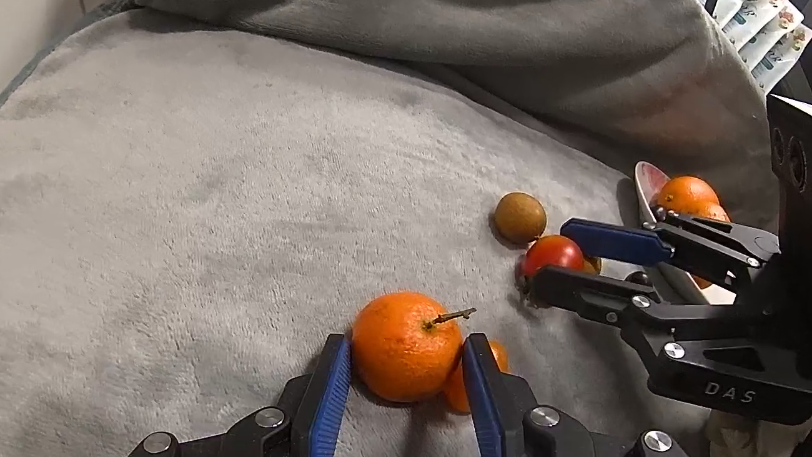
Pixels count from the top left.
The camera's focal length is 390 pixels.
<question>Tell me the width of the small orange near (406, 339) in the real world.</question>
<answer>34 millimeters</answer>
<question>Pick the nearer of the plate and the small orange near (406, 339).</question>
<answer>the small orange</answer>
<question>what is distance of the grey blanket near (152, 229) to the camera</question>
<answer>116 millimeters</answer>
